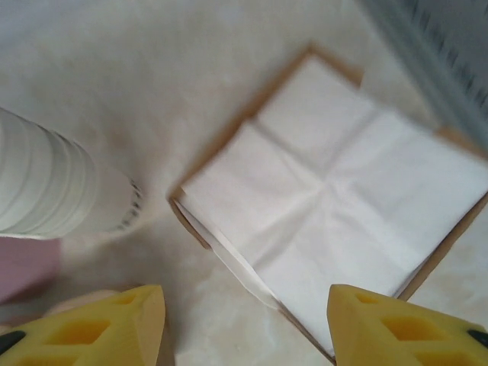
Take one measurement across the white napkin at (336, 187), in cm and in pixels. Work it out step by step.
Real span ≈ 21.3 cm
Edge pixels: (246, 287), (401, 116)
Apparent span = √((401 - 246)² + (287 - 116)²) = 231 px
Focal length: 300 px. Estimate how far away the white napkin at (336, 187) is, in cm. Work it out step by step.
Depth = focal length · real span / apparent span = 300 · 21.3 / 231 = 27.7 cm
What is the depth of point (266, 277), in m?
0.269
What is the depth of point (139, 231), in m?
0.340
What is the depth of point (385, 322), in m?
0.069
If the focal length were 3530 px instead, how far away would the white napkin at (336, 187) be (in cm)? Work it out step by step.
Depth = focal length · real span / apparent span = 3530 · 21.3 / 231 = 325.5 cm
